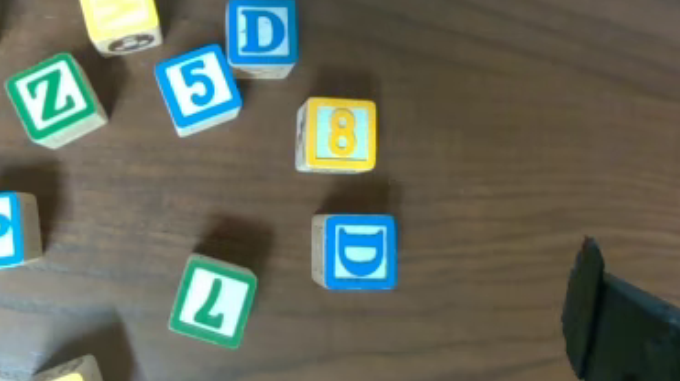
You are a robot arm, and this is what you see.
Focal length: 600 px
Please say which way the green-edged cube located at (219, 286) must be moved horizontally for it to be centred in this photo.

right

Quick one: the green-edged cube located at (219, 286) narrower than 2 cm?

Nope

